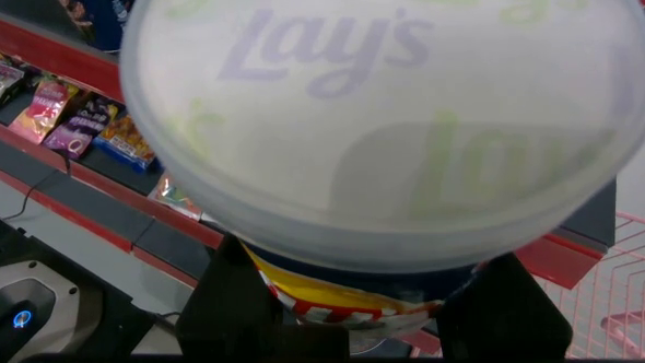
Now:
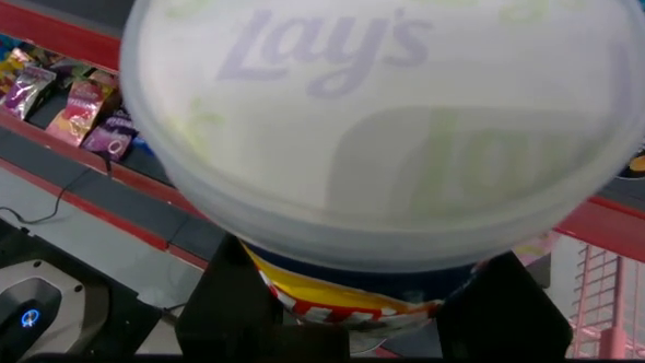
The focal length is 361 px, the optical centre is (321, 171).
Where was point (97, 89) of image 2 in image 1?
[63, 88]
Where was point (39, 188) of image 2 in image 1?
[9, 186]
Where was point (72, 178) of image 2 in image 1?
[41, 178]
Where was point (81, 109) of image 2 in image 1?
[45, 108]
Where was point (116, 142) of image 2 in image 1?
[76, 141]
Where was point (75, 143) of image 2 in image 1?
[37, 141]
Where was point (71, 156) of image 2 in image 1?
[33, 154]
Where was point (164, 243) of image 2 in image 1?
[129, 245]
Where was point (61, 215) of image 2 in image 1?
[30, 214]
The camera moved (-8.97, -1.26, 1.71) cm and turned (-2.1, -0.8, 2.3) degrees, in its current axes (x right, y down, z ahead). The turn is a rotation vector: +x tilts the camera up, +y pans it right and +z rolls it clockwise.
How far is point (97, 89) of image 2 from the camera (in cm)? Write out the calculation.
Match in image 1: (63, 88)
Lens distortion: small
Without the rotation = (63, 88) rotated by (2.1, 0.8, -2.3) degrees = (65, 85)
Disparity in x = 65 - 97 = -32 px
Pixels from centre = 65 - 321 = -256 px
Depth = (focal length * move right - pixels from centre * move ahead) / disparity = (361 * (-8.97) - (-256) * 1.71) / (-32) = (-3238.17 - (-437.76)) / (-32) = -2800.41 / (-32) = 87.5 cm
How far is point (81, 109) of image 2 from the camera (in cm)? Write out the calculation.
Match in image 1: (45, 108)
Lens distortion: small
Without the rotation = (45, 108) rotated by (2.1, 0.8, -2.3) degrees = (49, 106)
Disparity in x = 49 - 81 = -32 px
Pixels from centre = 49 - 321 = -272 px
Depth = (focal length * move right - pixels from centre * move ahead) / disparity = (361 * (-8.97) - (-272) * 1.71) / (-32) = (-3238.17 - (-465.12)) / (-32) = -2773.05 / (-32) = 86.7 cm
